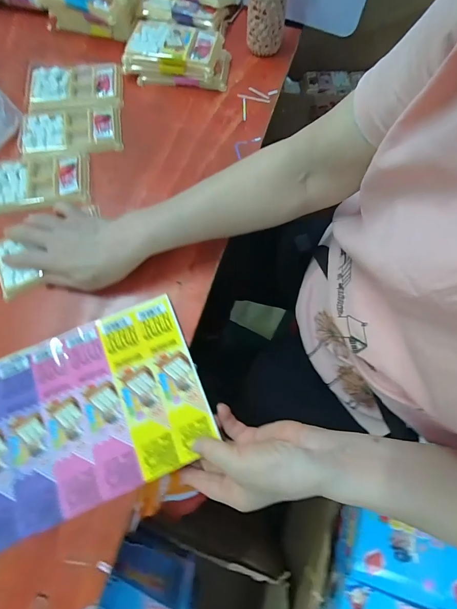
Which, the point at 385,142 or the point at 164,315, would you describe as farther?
the point at 164,315

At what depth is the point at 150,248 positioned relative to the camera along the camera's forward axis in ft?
1.091

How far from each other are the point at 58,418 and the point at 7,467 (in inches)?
2.52

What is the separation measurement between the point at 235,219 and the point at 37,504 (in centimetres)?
34.8

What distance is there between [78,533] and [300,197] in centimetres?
40.5

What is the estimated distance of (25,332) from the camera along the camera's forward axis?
62.3 cm

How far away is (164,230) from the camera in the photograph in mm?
327

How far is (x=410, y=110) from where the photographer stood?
0.196 metres

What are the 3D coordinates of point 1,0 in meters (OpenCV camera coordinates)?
(-0.382, -0.512, 0.499)

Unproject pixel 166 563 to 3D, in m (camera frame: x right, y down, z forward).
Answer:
(-0.094, 0.391, 0.493)

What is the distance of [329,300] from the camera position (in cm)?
38.4

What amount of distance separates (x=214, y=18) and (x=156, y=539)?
0.858m

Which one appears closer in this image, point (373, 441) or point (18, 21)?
point (373, 441)

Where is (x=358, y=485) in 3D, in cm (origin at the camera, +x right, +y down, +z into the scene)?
(11.0, 15.2, 26.8)

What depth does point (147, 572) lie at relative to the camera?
17.88 inches

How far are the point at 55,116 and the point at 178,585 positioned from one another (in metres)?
0.693

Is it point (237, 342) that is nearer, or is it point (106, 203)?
point (106, 203)

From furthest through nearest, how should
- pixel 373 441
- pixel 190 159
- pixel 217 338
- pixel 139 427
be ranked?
pixel 217 338
pixel 190 159
pixel 139 427
pixel 373 441

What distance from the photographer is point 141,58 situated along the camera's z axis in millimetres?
440

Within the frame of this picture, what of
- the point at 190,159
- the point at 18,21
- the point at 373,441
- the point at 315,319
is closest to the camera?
the point at 373,441

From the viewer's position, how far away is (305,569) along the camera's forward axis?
614mm

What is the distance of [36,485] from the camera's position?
317 millimetres

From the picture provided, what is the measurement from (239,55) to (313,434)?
0.568 metres
